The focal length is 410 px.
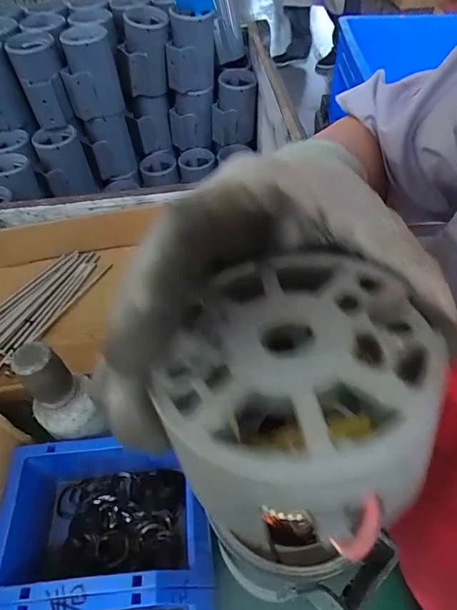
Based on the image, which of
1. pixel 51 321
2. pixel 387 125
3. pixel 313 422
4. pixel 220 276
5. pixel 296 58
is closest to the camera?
pixel 313 422

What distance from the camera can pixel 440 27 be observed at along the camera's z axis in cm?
90.1

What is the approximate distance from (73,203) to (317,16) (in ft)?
7.55

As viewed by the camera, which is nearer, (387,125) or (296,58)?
(387,125)

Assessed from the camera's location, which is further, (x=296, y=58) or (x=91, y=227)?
(x=296, y=58)

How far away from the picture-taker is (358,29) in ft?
2.44

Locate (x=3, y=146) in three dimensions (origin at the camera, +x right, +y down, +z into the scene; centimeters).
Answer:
(-39.6, -27.8, 72.3)

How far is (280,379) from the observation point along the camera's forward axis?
4.15 inches

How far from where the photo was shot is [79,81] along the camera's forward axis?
0.71 meters

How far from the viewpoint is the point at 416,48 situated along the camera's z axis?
2.935 feet

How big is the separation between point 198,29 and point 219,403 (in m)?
0.82

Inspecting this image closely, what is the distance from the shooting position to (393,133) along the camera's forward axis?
0.928 feet

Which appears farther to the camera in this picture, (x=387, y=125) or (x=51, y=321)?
(x=51, y=321)

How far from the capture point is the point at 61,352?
47.4cm

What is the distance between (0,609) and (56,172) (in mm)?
673

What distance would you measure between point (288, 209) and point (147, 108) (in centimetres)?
80.0

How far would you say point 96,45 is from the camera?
0.68 meters

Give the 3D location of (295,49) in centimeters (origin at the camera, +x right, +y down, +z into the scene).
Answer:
(37.0, -141.5, 228.1)

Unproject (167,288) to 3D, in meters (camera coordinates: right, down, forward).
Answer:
(-0.016, -0.004, 0.109)

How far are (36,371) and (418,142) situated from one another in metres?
0.31

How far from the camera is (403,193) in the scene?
298 millimetres

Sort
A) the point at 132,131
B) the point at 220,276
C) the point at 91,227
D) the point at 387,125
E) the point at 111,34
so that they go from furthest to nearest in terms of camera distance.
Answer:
the point at 132,131
the point at 111,34
the point at 91,227
the point at 387,125
the point at 220,276

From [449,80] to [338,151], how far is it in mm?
136
